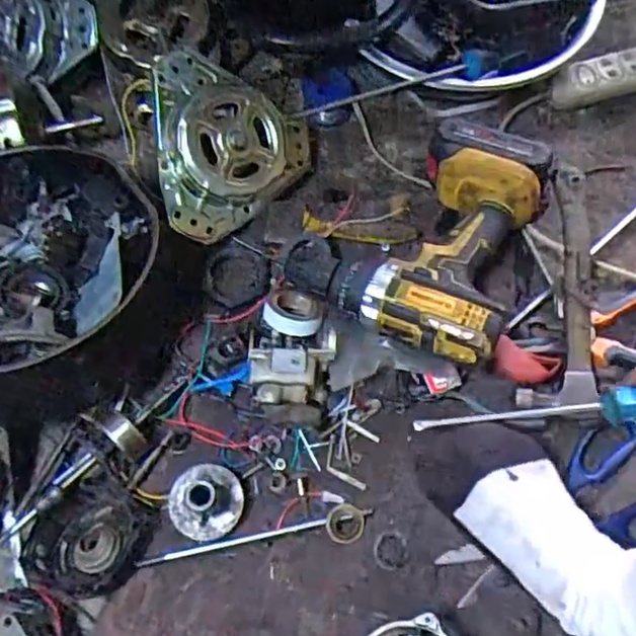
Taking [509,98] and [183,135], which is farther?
[509,98]

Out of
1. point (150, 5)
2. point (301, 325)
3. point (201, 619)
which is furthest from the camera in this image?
point (150, 5)

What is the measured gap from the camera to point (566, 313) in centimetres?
55.4

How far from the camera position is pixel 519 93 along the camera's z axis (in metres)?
0.656

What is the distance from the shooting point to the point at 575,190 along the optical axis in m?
0.570

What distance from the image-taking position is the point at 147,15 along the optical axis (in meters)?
0.605

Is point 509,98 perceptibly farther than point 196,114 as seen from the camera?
Yes

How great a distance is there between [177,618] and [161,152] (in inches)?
15.41

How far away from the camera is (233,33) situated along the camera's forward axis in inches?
24.76

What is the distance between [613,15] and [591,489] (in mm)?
554

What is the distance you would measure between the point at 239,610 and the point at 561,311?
382 millimetres

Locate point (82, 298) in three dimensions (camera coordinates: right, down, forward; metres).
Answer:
(-0.179, -0.015, 0.472)

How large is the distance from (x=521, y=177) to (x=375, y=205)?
145 mm

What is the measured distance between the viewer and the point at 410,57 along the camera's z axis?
61.4 cm

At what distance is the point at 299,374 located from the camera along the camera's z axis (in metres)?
0.509

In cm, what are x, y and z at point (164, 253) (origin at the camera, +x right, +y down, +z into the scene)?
(-14.2, -6.0, 57.5)

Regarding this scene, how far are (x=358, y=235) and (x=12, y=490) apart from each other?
0.370 m

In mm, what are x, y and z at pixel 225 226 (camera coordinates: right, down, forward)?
(-89, -88, 592)

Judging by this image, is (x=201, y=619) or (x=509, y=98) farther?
(x=509, y=98)

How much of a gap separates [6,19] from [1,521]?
47.8cm

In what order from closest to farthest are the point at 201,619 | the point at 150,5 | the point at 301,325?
1. the point at 201,619
2. the point at 301,325
3. the point at 150,5

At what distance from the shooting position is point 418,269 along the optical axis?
1.730ft

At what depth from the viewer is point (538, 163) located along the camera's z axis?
559 millimetres
